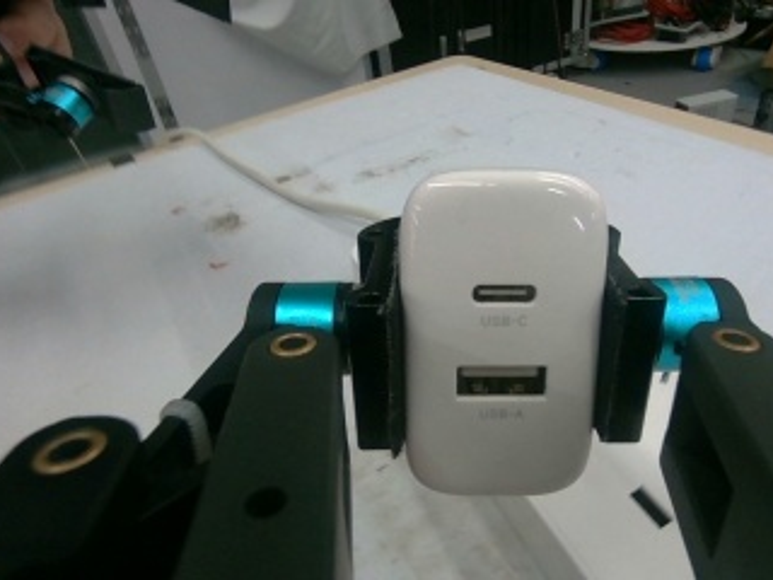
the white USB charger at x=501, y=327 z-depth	9 centimetres
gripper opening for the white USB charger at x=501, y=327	3 centimetres
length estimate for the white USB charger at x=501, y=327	6 centimetres
